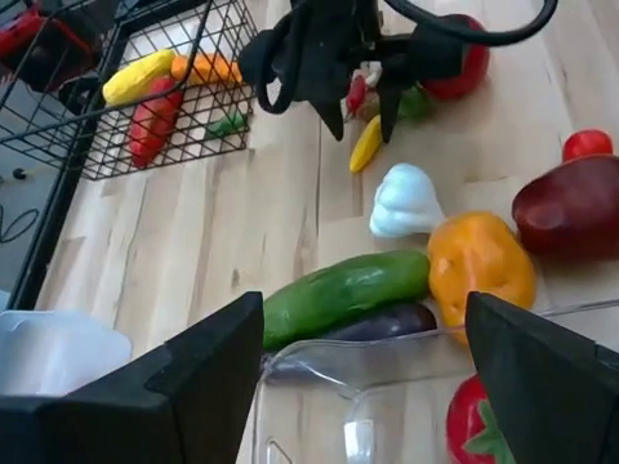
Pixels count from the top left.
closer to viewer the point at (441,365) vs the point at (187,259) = point at (441,365)
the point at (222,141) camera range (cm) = 49.3
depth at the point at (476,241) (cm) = 25.5
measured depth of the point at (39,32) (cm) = 233.3
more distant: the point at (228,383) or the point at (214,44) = point at (214,44)
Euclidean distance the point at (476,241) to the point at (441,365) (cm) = 9.4
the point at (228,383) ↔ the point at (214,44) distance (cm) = 55.3
